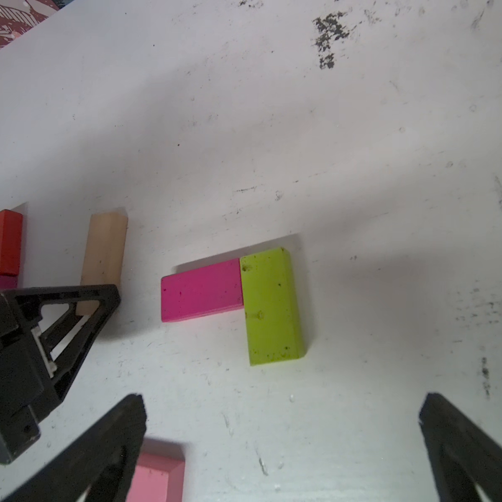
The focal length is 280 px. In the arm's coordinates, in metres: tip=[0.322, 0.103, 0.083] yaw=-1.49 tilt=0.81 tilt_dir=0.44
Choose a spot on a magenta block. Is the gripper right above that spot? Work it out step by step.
Magenta block: at (203, 295)
Spot straight below the gripper: (328, 380)
Offset right in the picture ≈ -0.075 m
Offset up in the picture ≈ 0.045 m
Picture right, in the arm's axes = (cos(yaw), sin(yaw)) = (cos(-1.49), sin(-1.49)) = (0.081, -0.997)
Picture up, in the arm's axes = (-sin(yaw), cos(yaw)) = (0.997, 0.081)
Move = offset right × picture right + offset up × picture up = -0.075 × (0.081, -0.997) + 0.045 × (0.997, 0.081) = (0.039, 0.078) m
Target = tip + move = (0.322, 0.103) + (0.039, 0.078) = (0.361, 0.181) m
Distance to move = √(0.039² + 0.078²) = 0.087 m
Lined up (within 0.02 m)? 0.087 ≥ 0.02, so no
